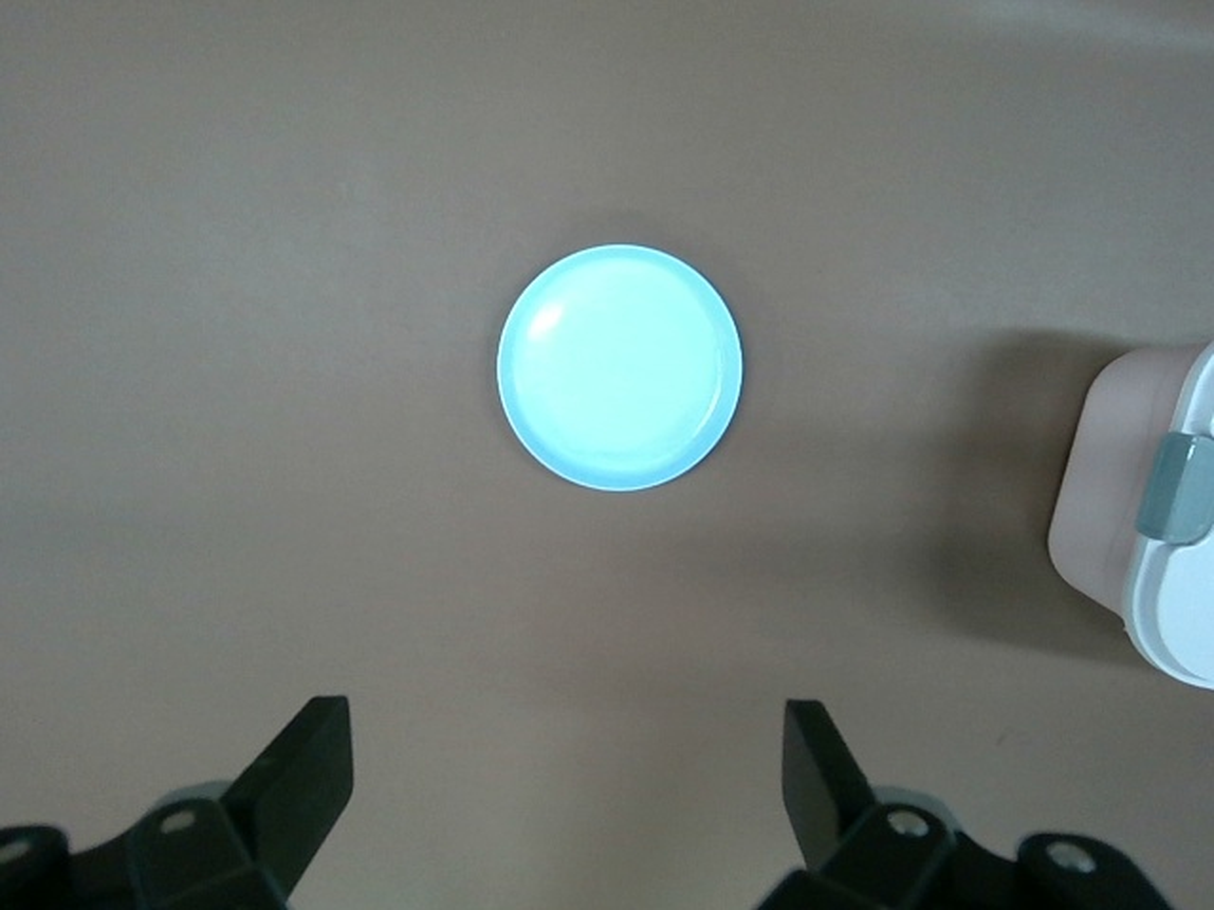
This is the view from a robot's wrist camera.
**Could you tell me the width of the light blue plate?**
7.3 in

